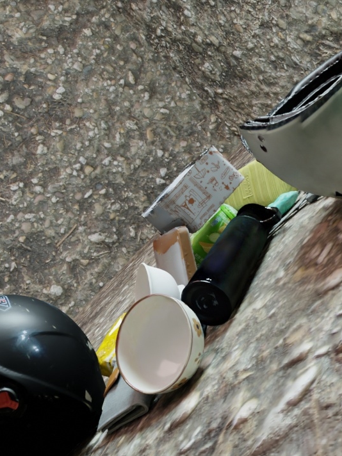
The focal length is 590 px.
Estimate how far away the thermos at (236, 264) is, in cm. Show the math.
Edges: (275, 208), (199, 321)
Real size parallel to the image plane ≈ 19.1 cm
Apparent size = √((275 − 199)² + (321 − 208)²) = 136 px
Depth = focal length × real size ÷ apparent size = 590 × 19.1 ÷ 136 = 82.9 cm
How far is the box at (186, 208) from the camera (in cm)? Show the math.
Edges: (238, 170), (156, 265)
Real size parallel to the image plane ≈ 20.9 cm
Apparent size = √((238 − 156)² + (265 − 170)²) = 125 px
Depth = focal length × real size ÷ apparent size = 590 × 20.9 ÷ 125 = 98.6 cm
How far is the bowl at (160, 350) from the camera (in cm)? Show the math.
Edges: (160, 294), (160, 394)
Real size parallel to the image plane ≈ 11.7 cm
Apparent size = 394 − 294 = 100 px
Depth = focal length × real size ÷ apparent size = 590 × 11.7 ÷ 100 = 69.0 cm
